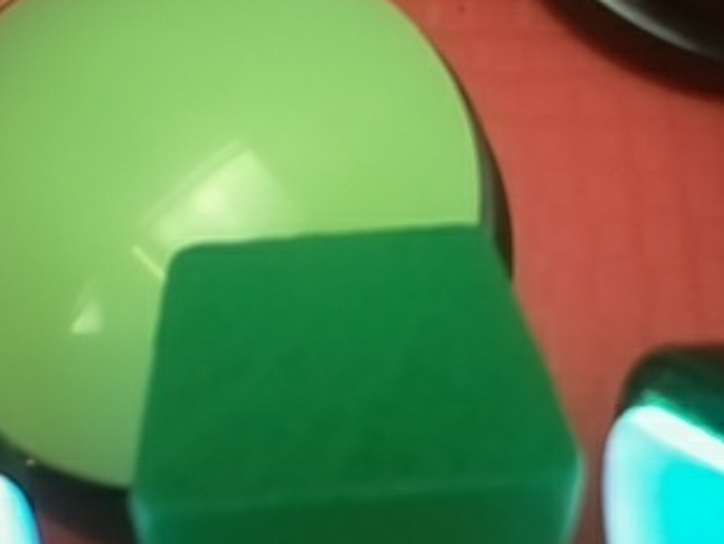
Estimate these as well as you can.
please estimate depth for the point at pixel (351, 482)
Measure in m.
Close to 0.052 m.
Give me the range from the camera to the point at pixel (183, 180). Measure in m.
It's 0.089 m away.
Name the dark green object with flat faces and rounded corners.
A green block
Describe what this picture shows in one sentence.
A dark green block is seen close up in front of a glossy, round, light green object on a red surface, with bright cyan shapes at the lower edges.
